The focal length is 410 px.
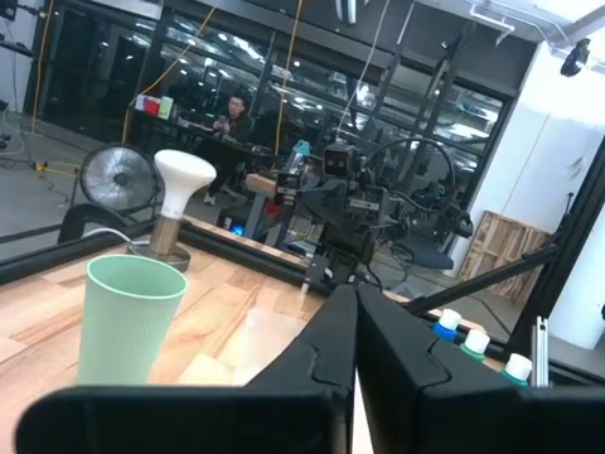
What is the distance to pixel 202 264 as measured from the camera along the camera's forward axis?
2.385 feet

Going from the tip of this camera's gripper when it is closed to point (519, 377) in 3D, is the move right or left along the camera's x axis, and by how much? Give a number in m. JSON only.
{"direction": "right", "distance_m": 0.251}

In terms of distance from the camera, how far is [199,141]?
4.102 metres

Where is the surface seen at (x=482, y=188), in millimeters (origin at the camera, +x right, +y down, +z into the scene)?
(1921, -411, 4262)

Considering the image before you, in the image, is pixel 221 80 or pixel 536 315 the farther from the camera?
pixel 221 80

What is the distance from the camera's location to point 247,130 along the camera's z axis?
170.35 inches

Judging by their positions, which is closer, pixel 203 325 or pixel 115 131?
pixel 203 325

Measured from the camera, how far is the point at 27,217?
2859 mm

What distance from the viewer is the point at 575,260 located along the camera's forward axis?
69.6 cm

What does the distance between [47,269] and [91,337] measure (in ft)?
0.812

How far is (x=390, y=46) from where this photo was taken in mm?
4122

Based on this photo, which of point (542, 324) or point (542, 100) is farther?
point (542, 100)

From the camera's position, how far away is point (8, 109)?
4.254 m

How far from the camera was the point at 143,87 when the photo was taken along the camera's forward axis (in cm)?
447.2

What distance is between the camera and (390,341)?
2.84 inches

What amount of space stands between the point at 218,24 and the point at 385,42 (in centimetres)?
174.0

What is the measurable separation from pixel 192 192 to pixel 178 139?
3738 millimetres

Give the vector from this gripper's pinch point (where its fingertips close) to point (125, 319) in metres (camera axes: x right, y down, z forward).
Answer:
(-0.154, 0.052, 0.215)

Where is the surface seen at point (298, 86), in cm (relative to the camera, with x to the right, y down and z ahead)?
(-4.2, -146.8, 427.8)

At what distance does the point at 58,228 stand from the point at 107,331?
9.600 ft

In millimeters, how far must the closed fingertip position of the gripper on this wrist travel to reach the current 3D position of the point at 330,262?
664

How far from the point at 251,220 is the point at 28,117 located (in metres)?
3.815

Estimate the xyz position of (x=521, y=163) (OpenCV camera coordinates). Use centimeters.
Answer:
(228.2, -66.5, 412.9)

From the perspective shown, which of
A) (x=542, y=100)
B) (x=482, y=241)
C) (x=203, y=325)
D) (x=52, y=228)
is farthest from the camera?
(x=482, y=241)

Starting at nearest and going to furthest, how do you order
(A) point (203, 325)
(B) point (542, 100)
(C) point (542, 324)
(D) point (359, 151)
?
(A) point (203, 325), (D) point (359, 151), (C) point (542, 324), (B) point (542, 100)

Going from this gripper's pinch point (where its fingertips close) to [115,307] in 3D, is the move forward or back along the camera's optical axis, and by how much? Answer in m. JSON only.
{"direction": "forward", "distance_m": 0.211}

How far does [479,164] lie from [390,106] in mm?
1142
